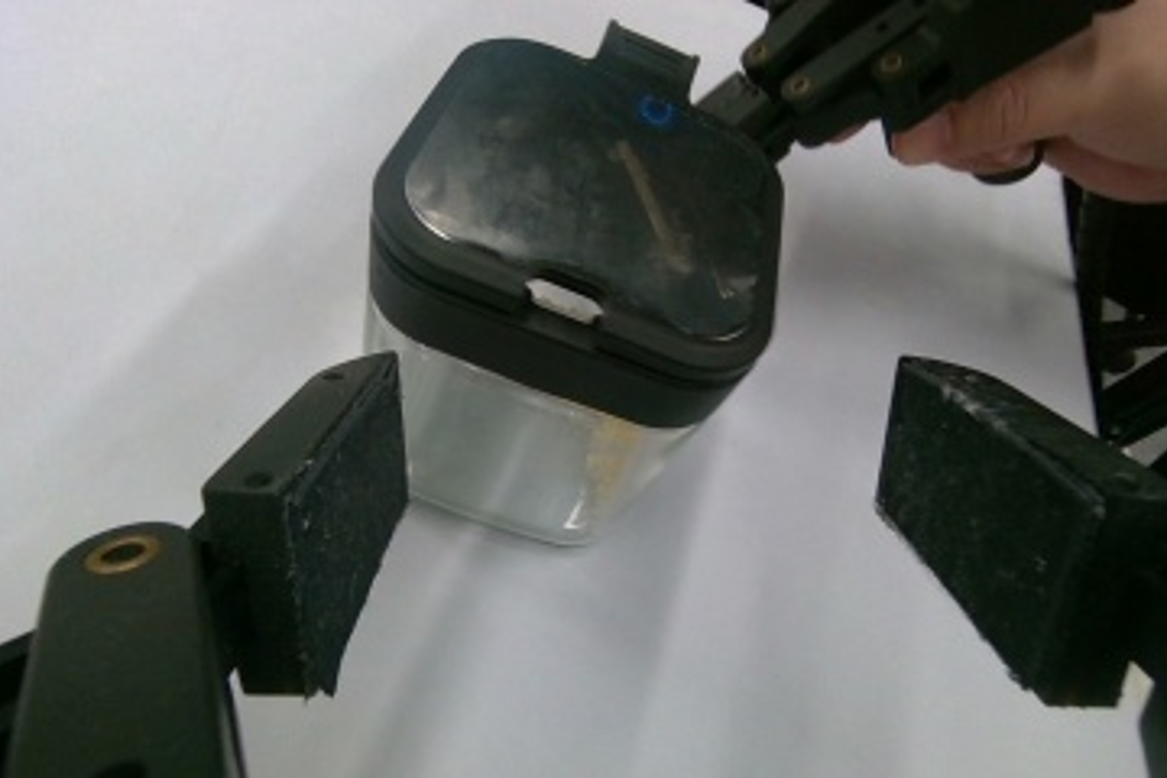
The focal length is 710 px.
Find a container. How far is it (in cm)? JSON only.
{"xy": [575, 235], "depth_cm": 12.8}
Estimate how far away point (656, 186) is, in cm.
14.0
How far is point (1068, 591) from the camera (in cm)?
7.1
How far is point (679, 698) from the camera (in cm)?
17.4
